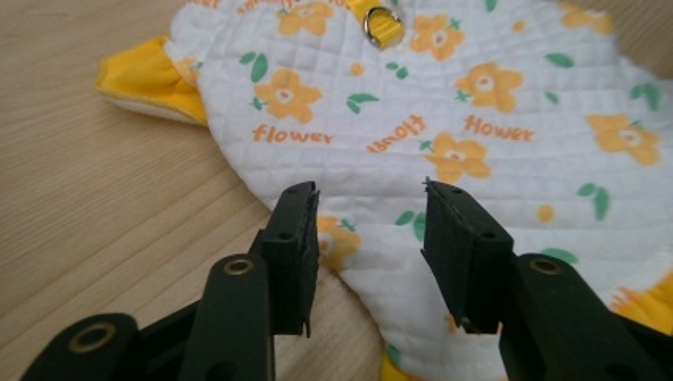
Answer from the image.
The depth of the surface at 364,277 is 10.5 cm.
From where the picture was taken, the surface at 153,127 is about 16.2 cm away.
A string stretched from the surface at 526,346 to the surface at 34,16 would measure 28.0 cm.
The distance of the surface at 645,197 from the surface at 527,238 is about 5.2 cm.
